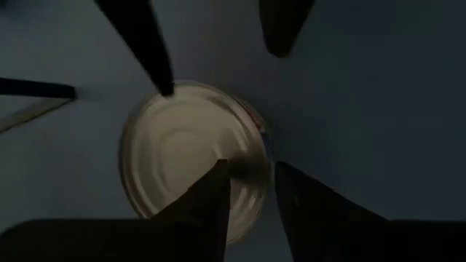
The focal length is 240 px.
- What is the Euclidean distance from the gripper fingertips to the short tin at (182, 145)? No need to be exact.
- 0.04 m
